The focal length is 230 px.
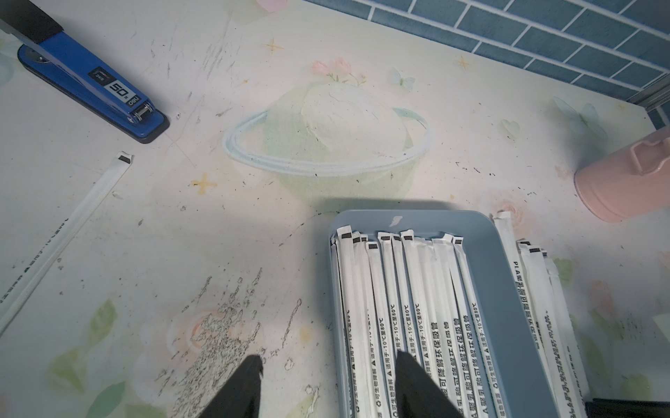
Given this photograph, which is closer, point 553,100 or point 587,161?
point 587,161

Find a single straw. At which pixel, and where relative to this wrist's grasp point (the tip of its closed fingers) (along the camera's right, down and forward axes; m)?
(72, 224), offset (-0.220, -0.051, 0.107)

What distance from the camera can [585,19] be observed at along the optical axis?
1.338 ft

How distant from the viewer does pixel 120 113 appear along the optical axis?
21.7 cm

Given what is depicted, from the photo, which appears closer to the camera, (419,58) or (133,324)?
(133,324)

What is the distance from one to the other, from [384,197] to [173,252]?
22.4 cm

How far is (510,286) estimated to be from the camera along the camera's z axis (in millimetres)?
231

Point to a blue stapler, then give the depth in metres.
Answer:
(90,86), 0.206 metres

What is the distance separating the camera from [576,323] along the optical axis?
0.919ft

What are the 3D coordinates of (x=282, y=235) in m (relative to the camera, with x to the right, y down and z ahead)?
(-0.046, 0.012, 0.238)

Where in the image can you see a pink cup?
[624, 180]

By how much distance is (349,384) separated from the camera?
197 mm

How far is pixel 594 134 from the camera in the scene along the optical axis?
0.429 metres

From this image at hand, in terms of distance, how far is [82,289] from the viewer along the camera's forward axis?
0.189 meters

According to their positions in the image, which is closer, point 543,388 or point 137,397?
point 137,397

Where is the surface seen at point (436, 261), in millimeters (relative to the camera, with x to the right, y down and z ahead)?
(118, 39, 254)

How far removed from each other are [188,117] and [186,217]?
0.112 m

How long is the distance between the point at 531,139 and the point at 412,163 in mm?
241

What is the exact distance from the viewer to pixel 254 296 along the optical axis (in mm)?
214

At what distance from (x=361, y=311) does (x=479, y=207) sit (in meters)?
0.212
